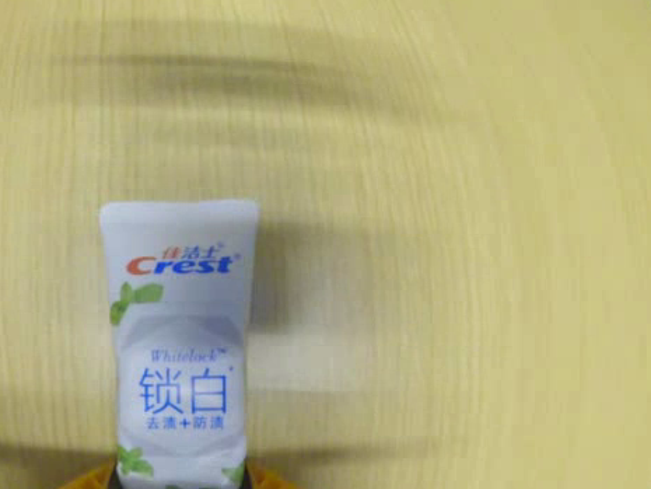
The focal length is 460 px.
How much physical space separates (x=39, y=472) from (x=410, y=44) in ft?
0.756

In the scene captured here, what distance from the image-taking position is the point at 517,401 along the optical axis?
167 mm

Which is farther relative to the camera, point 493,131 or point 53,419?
point 493,131

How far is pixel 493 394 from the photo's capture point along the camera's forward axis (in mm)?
163

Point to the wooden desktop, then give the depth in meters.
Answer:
(471, 226), 0.169 meters

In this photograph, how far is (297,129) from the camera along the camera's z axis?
0.154 meters

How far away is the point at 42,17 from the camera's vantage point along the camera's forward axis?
13.6cm

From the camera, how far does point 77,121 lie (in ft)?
0.437

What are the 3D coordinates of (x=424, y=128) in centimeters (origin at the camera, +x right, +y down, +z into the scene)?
(4.0, -5.0, 17.0)

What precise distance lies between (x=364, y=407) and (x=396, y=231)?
0.219ft

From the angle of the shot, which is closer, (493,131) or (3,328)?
(3,328)

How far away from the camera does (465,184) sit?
0.562ft

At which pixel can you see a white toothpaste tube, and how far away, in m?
[178,380], 0.105 m

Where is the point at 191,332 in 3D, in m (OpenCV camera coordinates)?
(-0.032, 0.024, 0.107)

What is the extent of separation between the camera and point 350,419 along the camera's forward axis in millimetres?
144

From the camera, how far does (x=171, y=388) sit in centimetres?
10.4

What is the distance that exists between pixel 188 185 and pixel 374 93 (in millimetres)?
81

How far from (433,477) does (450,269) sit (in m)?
0.086

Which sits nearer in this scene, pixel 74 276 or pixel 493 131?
pixel 74 276
